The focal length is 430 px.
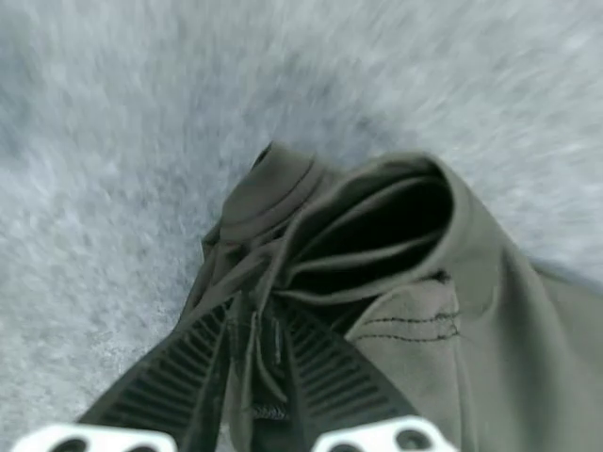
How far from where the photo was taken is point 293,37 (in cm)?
23.9

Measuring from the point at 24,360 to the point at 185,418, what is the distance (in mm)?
190

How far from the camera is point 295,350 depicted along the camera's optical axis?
0.103m

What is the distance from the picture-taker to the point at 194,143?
0.235 metres

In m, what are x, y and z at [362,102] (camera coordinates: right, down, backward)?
(0.036, -0.064, -0.231)

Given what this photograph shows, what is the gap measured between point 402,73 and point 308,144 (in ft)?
0.213

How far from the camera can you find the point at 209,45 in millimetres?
243

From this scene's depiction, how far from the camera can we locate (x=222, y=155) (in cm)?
23.2

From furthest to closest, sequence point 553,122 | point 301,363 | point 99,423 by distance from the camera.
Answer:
point 553,122
point 301,363
point 99,423

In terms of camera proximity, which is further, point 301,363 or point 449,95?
point 449,95

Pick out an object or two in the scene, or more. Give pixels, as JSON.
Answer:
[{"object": "olive shirt", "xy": [424, 282]}]

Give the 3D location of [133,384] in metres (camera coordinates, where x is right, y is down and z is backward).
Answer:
(-0.033, 0.033, -0.088)

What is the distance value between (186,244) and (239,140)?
63 mm

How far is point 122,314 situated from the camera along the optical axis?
0.734 ft

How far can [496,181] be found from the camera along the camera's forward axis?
22.0 centimetres

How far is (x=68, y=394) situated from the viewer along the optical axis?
22.0 centimetres

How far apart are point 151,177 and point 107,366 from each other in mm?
101
